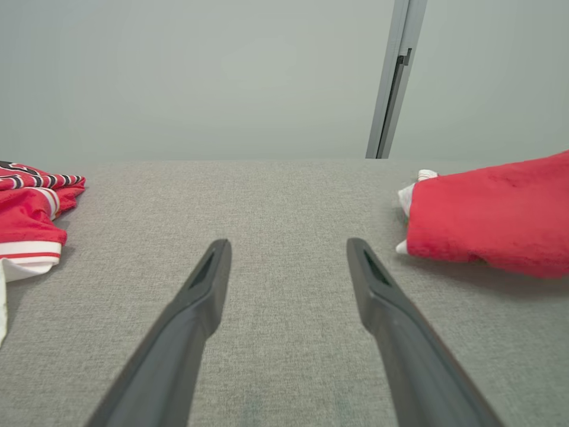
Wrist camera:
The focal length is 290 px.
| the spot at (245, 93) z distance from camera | 0.627 meters |
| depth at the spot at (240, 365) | 0.174 meters |
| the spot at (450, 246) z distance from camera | 0.214 meters |
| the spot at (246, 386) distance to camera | 0.166 meters |
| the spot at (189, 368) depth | 0.068 meters |
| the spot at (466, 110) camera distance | 0.684 meters |
